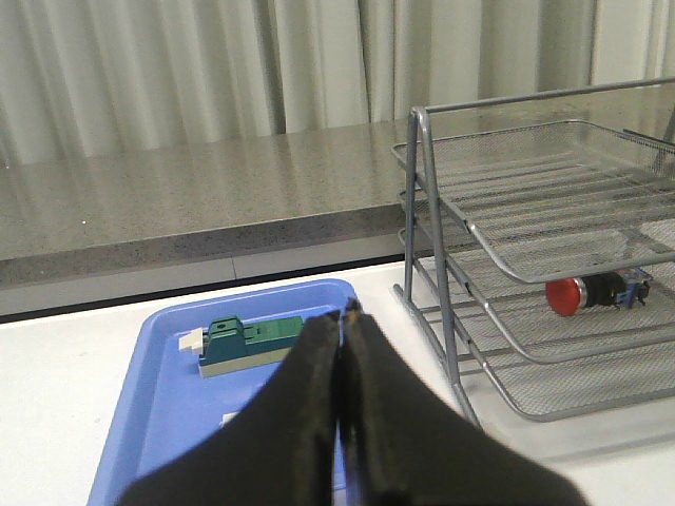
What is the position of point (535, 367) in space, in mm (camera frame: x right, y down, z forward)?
(195, 137, 516)

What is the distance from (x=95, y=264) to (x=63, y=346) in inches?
4.60

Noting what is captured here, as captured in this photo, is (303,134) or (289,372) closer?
(289,372)

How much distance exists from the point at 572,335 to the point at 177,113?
1034 millimetres

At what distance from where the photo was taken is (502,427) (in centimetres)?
46.1

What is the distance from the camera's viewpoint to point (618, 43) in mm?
1291

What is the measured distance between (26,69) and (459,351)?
1.142 metres

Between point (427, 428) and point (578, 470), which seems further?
point (578, 470)

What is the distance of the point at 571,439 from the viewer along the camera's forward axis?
1.447 feet

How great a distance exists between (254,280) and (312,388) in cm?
69.9

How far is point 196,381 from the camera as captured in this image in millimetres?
558

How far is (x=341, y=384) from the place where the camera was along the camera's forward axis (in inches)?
4.13

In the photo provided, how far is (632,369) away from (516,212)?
18.3cm

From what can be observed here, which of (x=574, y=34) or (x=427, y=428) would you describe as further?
(x=574, y=34)

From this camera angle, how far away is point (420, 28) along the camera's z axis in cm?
124.1

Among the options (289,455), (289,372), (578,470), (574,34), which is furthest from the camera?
(574,34)

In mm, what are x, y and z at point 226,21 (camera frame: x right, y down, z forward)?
(-254, -472, 1181)

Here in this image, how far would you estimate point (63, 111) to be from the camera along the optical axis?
121.0 centimetres

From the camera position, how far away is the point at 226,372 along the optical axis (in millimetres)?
566

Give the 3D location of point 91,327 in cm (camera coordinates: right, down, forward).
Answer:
(-32.7, 12.9, 68.9)

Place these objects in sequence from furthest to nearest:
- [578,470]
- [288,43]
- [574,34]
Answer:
1. [574,34]
2. [288,43]
3. [578,470]

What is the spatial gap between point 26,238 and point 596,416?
0.760m

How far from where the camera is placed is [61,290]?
0.727 m
